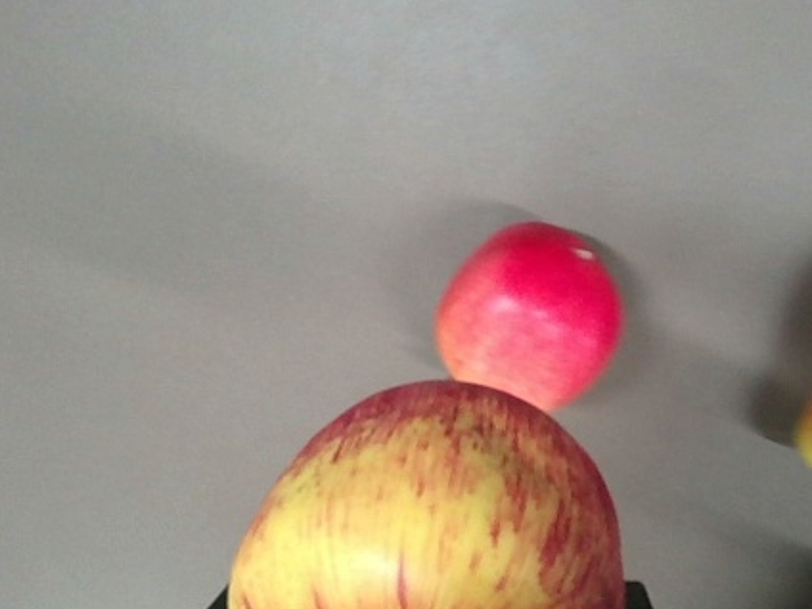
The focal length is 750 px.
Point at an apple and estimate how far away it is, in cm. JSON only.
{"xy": [426, 588], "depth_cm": 10.9}
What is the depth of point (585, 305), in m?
0.29
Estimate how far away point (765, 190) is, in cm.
32.0
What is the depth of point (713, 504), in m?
0.37
